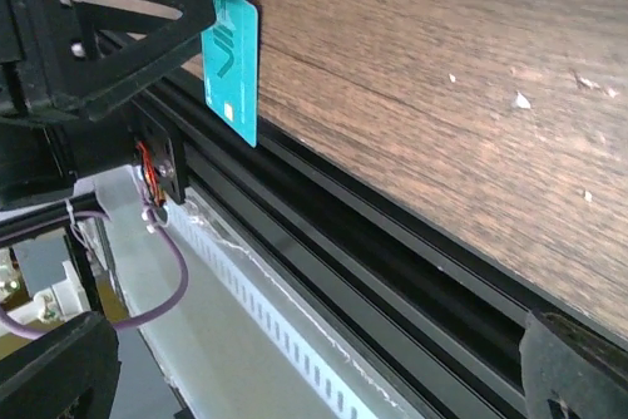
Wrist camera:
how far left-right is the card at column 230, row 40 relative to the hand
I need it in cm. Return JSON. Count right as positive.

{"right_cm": -4.8}

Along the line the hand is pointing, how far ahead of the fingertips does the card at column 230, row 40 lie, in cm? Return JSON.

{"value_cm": 19.4}

